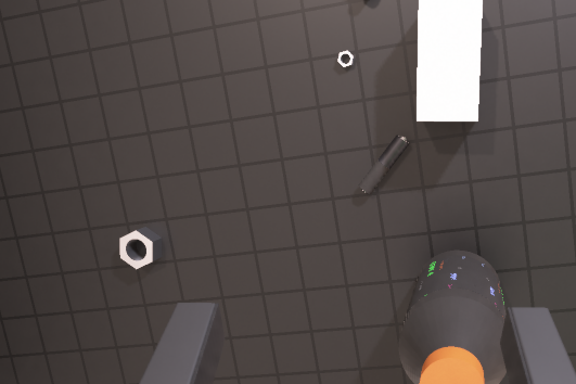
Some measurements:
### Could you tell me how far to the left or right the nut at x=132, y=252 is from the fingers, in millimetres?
177 millimetres left

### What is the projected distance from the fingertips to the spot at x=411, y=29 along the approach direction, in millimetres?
275 millimetres

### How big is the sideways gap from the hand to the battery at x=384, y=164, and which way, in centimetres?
1.0 centimetres right

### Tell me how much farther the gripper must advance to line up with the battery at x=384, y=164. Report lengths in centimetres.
23.2 centimetres

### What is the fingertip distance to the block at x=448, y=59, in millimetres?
229 millimetres

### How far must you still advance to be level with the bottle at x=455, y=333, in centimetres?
9.6 centimetres

